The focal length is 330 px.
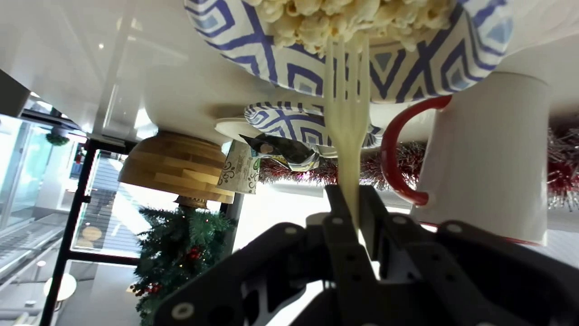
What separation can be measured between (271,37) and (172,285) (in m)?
1.344

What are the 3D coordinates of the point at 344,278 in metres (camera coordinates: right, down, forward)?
(0.014, 0.030, 0.088)

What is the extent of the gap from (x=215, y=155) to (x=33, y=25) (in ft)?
1.814

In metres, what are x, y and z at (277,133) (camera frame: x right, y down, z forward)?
(-0.018, -0.039, 0.405)

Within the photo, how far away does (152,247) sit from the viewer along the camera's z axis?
1.393 m

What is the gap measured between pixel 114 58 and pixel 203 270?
45.22 inches

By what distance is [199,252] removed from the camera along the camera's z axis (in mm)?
1352

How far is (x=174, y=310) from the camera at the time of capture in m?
0.082

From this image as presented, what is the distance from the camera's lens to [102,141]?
152.0 cm

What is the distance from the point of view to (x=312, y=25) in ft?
0.601

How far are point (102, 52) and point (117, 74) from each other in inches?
2.91

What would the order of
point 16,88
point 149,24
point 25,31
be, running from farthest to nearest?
point 16,88 > point 25,31 > point 149,24

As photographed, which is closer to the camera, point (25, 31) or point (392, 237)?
point (392, 237)

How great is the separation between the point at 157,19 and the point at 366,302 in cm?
25.4

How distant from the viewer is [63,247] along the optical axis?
1466 mm

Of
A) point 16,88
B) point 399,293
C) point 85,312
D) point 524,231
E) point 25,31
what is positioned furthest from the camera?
point 85,312

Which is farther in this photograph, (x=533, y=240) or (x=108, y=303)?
(x=108, y=303)

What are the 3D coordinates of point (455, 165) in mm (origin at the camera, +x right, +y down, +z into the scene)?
(112, 0, 228)

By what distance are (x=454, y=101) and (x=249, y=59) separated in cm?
15.0

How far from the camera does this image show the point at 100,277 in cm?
431.4

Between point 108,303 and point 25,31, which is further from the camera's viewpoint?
point 108,303

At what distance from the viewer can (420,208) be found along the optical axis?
0.774 ft

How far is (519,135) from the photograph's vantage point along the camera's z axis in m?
0.219
